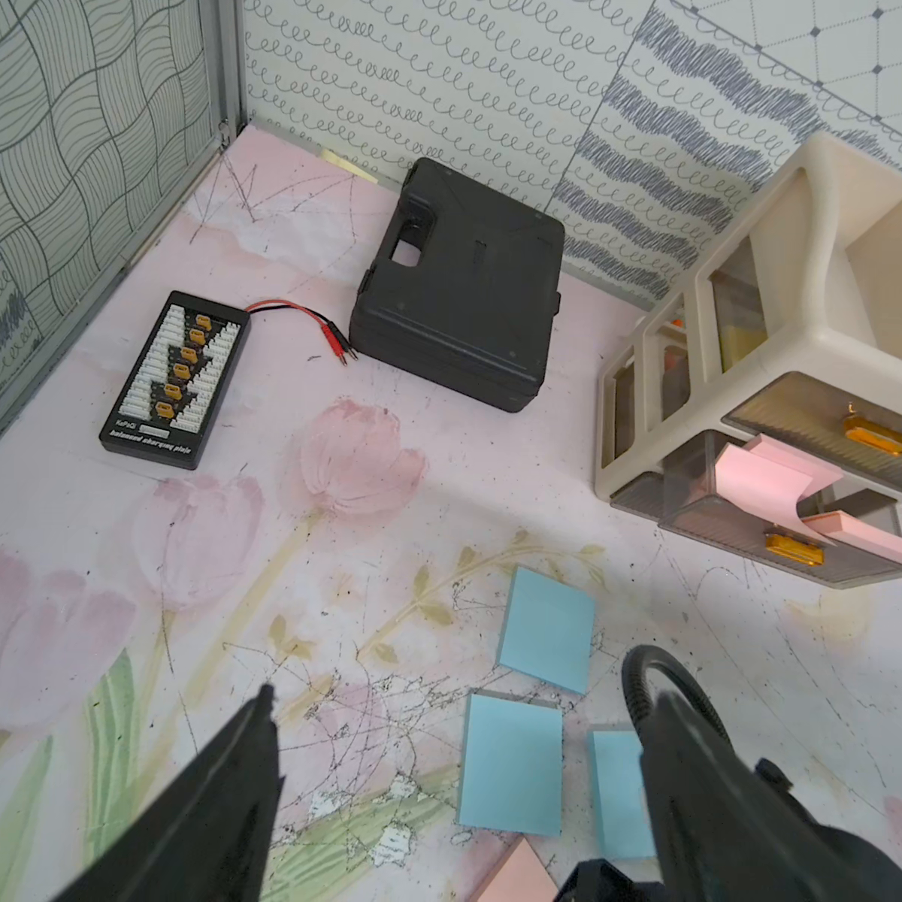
> how far do the fingers have to go forward to get to the black case located at [455, 317]
[cm]
Approx. 40.3 cm.
> Hey, is the hand aimed at the black case located at [455, 317] to within about 1.4 cm?
No.
